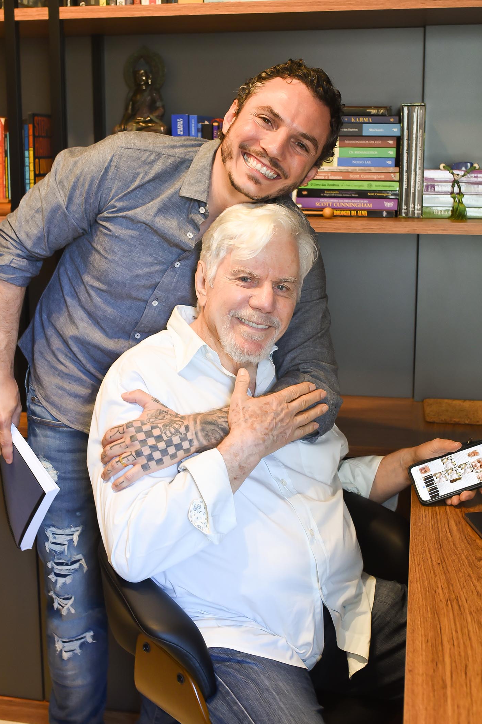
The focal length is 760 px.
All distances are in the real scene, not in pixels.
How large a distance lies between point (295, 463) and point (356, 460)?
254 mm

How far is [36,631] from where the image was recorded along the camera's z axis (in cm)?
222

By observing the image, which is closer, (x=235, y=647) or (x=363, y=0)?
(x=235, y=647)

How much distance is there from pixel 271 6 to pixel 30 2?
0.70 meters

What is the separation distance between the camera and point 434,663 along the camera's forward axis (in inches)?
40.8

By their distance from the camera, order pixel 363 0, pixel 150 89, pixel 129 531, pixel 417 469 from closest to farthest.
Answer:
pixel 129 531 < pixel 417 469 < pixel 363 0 < pixel 150 89

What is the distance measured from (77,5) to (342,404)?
1.42 meters

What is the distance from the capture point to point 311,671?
62.8 inches

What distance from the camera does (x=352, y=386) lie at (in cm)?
251

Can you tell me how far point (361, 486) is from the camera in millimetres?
1776

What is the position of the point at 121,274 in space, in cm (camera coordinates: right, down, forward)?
(-27, -20, 171)

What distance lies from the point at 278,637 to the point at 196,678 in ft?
0.63

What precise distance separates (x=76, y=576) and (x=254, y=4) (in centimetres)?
155

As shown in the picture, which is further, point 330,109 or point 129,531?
point 330,109

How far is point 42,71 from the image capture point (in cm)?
240

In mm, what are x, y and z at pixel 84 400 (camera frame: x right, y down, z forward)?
(-367, 89, 1787)

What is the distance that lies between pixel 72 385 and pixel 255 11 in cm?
109

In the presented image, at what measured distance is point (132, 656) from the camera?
7.10 ft

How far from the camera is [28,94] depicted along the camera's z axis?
7.98ft

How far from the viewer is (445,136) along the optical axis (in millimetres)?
2287

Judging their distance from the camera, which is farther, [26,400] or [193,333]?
[26,400]

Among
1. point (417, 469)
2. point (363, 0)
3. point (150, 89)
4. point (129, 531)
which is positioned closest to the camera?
point (129, 531)

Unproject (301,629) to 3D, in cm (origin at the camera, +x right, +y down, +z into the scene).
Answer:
(11, 51, 148)
